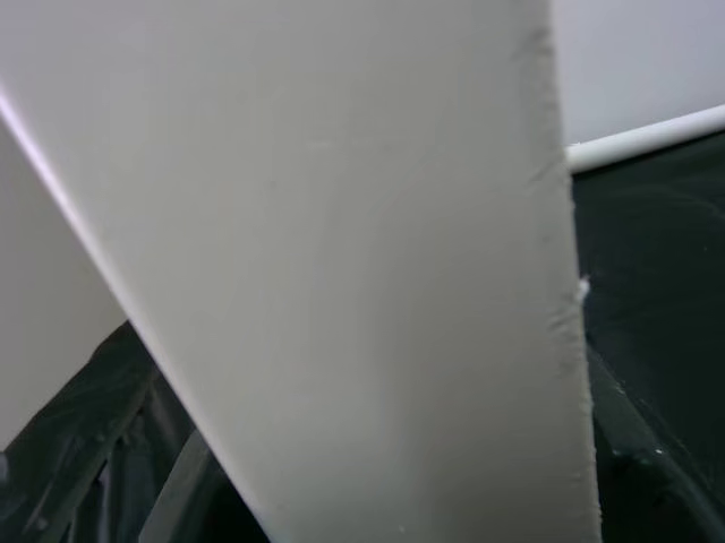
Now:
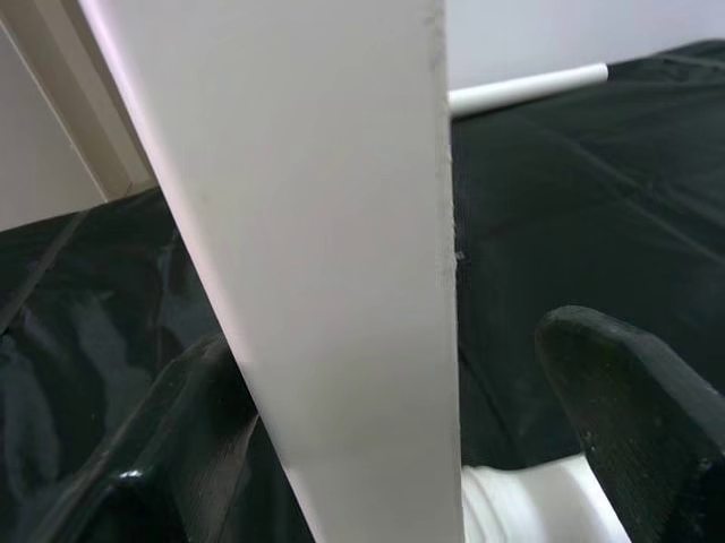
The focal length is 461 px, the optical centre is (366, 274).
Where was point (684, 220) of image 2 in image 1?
out of view
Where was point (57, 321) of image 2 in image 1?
hidden
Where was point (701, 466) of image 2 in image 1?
on the gripper
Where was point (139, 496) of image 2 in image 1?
on the gripper
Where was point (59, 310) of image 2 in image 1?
hidden
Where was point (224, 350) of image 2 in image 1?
on the gripper
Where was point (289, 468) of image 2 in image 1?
out of view
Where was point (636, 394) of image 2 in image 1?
on the gripper
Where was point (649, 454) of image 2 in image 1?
on the gripper
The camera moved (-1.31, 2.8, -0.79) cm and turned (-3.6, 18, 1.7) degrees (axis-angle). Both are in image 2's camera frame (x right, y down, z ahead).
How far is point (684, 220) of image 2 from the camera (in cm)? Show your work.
Same point in image 1: out of view, so can't triangulate
Depth: about 30.2 cm
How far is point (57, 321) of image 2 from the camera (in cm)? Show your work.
Same point in image 1: hidden, so can't triangulate
Depth: about 34.5 cm
